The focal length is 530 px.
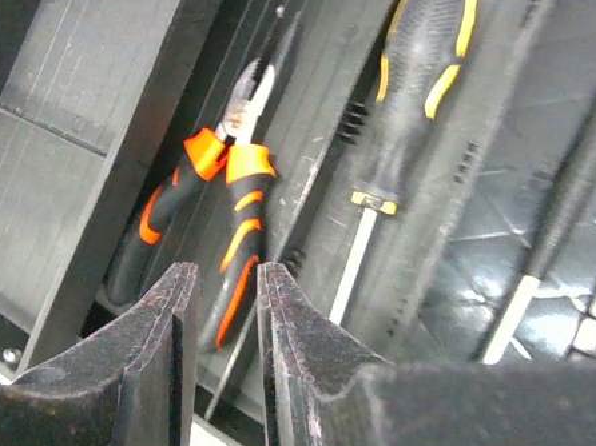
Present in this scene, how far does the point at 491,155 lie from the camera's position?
1.115 feet

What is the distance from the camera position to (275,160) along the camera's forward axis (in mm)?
244

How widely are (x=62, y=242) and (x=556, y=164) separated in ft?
0.933

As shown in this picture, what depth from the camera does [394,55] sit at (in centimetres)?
20.9

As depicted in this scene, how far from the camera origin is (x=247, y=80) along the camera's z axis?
240 millimetres

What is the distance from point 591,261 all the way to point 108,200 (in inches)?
10.95

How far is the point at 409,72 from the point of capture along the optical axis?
20.6cm

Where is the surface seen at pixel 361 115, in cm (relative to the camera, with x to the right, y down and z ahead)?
(2.7, -4.7, 23.1)

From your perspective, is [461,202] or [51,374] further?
[461,202]

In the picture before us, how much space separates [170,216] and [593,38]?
28.1 cm

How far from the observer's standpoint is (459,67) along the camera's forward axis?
21.3 centimetres

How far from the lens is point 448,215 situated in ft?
0.655

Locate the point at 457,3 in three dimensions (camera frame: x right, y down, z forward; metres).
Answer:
(0.061, -0.084, 0.204)

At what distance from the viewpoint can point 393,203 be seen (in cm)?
21.5

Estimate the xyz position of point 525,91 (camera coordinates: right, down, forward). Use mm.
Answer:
(142, -83, 339)

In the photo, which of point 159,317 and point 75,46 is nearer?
point 159,317

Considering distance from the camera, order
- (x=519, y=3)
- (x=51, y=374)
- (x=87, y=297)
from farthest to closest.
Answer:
(x=519, y=3) > (x=87, y=297) > (x=51, y=374)

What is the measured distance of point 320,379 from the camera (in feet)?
0.233

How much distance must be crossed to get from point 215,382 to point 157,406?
158mm

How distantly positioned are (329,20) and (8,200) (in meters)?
0.167

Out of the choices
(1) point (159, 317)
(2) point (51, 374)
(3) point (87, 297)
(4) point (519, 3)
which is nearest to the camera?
(2) point (51, 374)

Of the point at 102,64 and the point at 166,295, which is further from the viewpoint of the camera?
the point at 102,64

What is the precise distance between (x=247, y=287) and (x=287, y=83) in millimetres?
97
